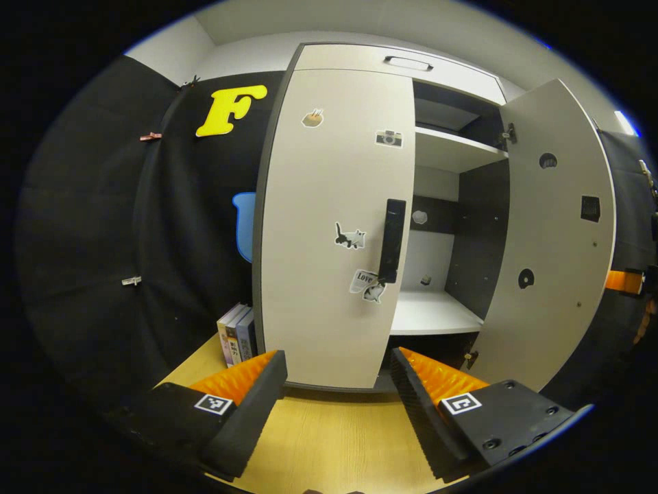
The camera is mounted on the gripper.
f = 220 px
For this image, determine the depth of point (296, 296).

Roughly 38.0 centimeters

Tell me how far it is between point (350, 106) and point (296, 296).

Roughly 40.5 centimeters

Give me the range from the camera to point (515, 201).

Roughly 31.2 centimeters

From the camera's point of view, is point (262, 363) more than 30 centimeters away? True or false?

False

